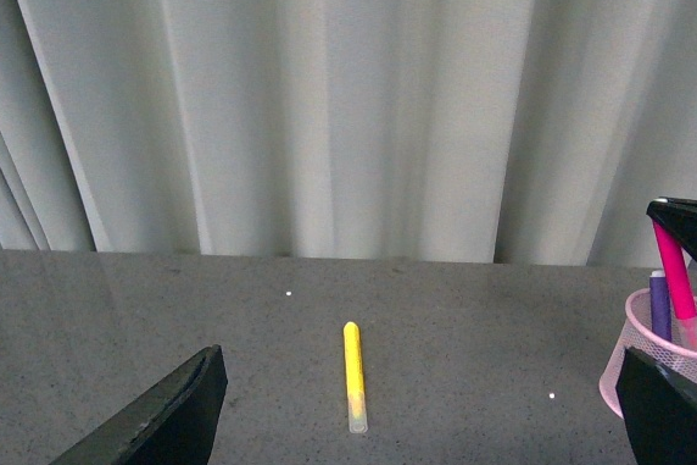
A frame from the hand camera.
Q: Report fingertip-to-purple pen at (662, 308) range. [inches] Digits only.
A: 15.4
